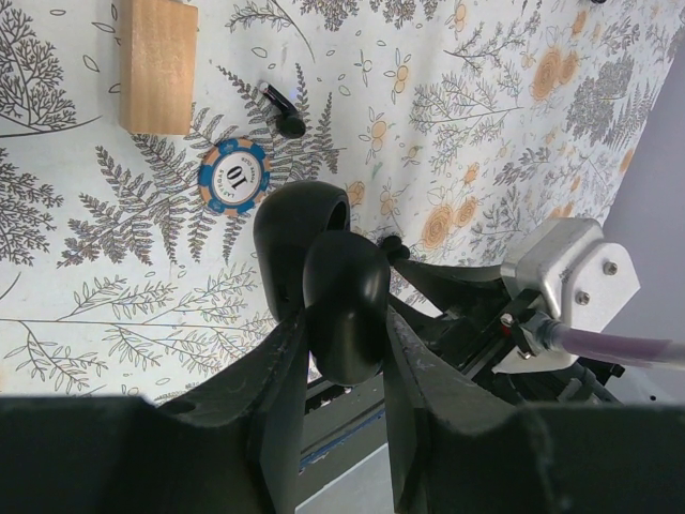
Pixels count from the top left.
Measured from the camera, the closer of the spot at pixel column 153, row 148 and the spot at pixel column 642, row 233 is the spot at pixel column 153, row 148.
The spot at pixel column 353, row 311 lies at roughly 118 millimetres from the camera.
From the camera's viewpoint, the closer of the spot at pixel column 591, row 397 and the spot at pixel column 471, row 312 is the spot at pixel column 591, row 397.
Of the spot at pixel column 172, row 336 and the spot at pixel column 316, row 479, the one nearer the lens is the spot at pixel column 172, row 336.
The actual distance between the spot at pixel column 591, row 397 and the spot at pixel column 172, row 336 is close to 229 millimetres.
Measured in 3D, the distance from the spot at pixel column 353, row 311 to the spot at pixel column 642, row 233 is 791 millimetres.
